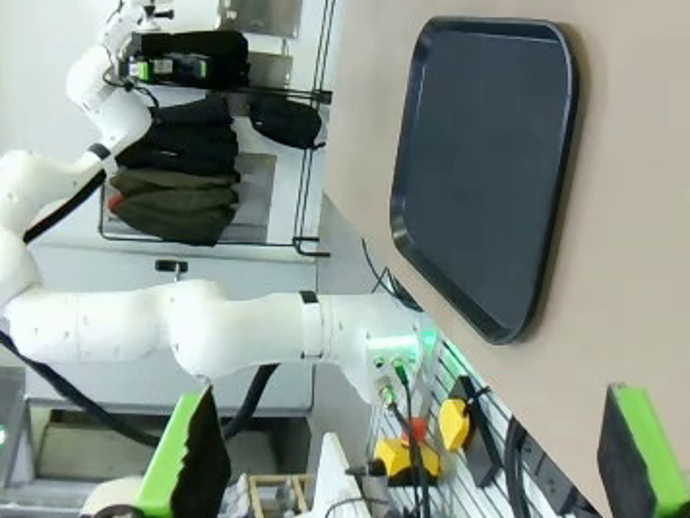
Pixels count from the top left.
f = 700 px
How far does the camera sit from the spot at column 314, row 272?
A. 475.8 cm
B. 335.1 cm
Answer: A
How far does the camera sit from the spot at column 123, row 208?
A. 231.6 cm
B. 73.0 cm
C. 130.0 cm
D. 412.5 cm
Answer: D
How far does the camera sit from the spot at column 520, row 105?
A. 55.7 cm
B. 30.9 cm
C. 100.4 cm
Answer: A
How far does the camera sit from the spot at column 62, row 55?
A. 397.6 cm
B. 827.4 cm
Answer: A
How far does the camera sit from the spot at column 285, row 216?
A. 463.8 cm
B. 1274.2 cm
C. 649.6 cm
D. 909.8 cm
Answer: A
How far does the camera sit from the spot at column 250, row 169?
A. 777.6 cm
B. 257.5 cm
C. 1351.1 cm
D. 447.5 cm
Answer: D
